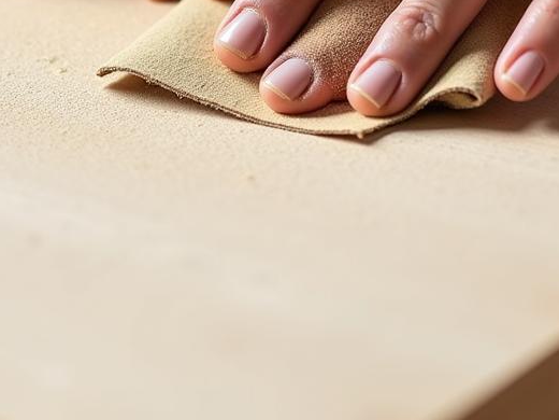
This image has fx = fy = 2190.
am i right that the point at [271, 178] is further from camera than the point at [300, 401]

yes

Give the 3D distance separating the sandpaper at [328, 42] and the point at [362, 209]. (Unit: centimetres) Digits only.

7

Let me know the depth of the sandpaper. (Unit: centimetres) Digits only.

59

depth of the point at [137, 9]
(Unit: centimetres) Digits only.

66

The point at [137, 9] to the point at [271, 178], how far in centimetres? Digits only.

13

